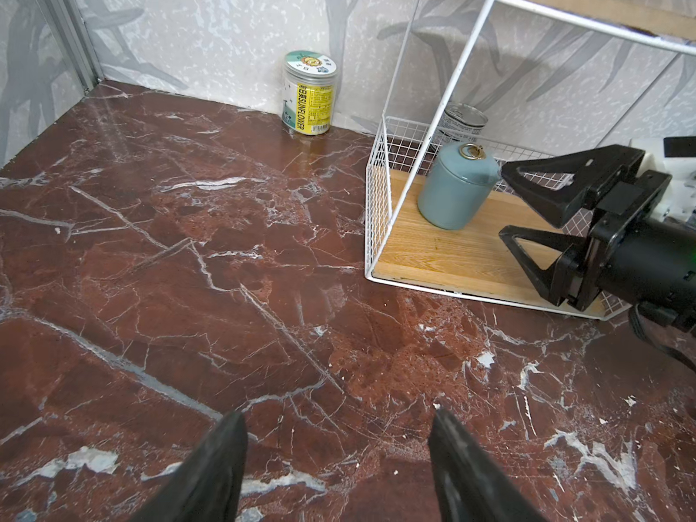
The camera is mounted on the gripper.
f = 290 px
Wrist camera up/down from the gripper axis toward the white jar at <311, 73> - Up
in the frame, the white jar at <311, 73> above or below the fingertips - Above
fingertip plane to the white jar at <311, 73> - 0.416 m
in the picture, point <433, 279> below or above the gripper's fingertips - Above
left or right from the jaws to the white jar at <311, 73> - Left
